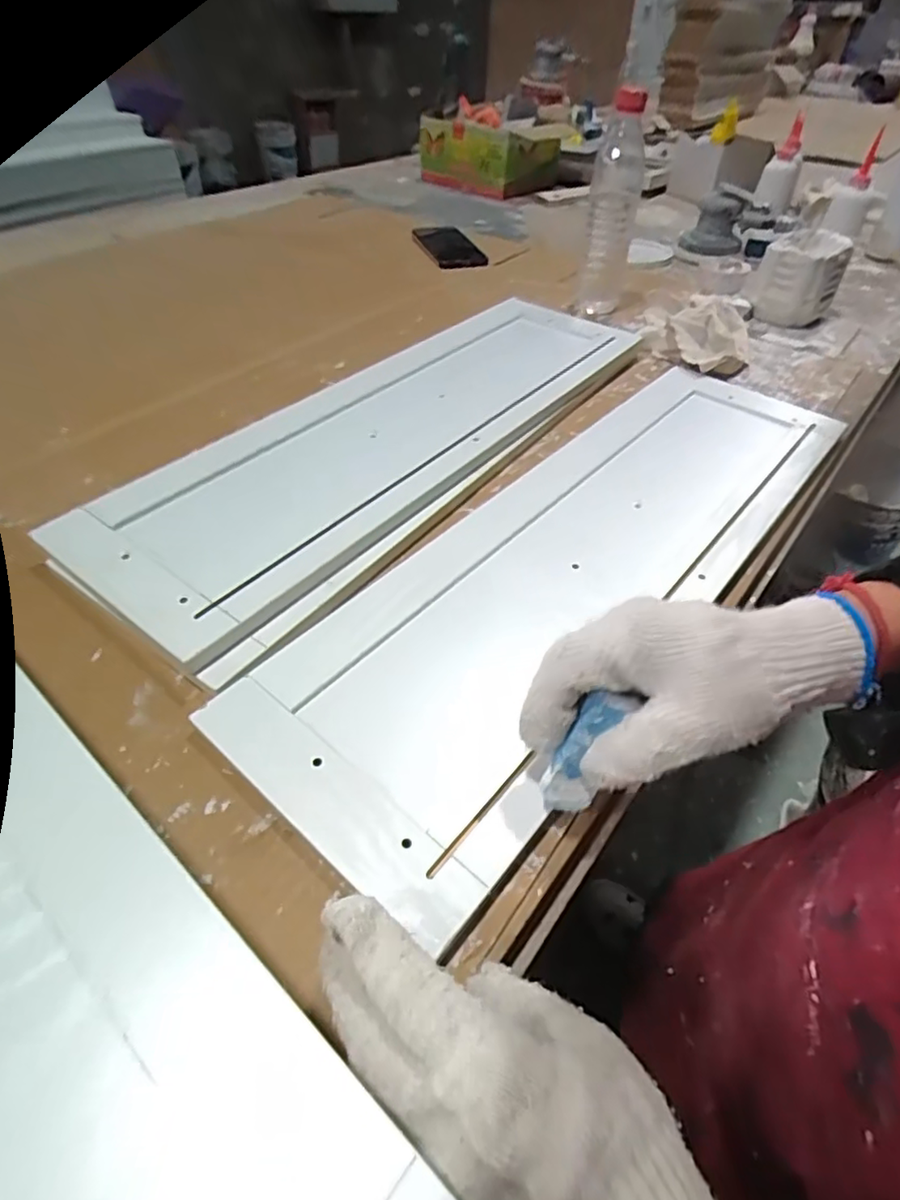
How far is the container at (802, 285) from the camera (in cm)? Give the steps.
Opposite edges: (821, 228), (781, 328)
Real size ~ 13.5 cm
Size in pixels = sqrt((821 - 781)**2 + (328 - 228)**2) = 108 px
Focal length ~ 600 px
Depth = focal length * real size / size in pixels = 600 * 13.5 / 108 = 75.0 cm
